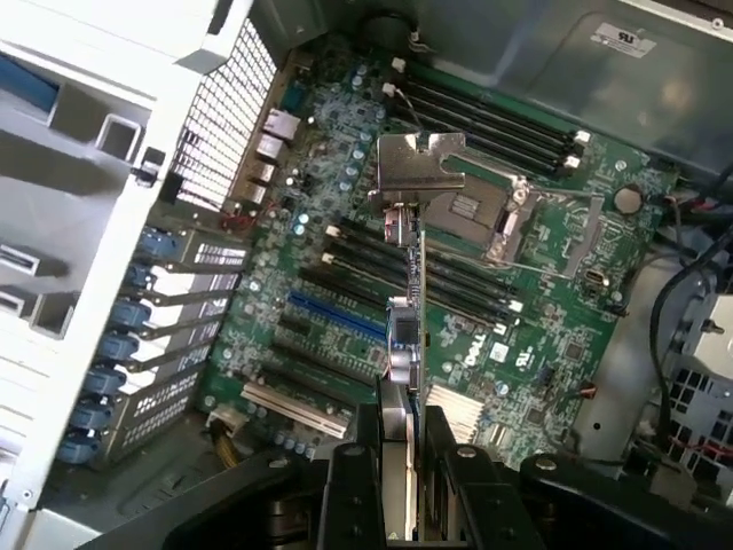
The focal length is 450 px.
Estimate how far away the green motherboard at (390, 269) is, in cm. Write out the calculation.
Real size ≈ 28.6 cm
Endpoints: (257, 220), (603, 349)
Apparent size = sqrt((603 - 257)^2 + (349 - 220)^2) = 369 px
Distance = focal length * real size / apparent size = 450 * 28.6 / 369 = 34.9 cm
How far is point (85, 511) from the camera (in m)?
0.226
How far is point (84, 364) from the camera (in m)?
0.211
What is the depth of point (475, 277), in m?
0.344
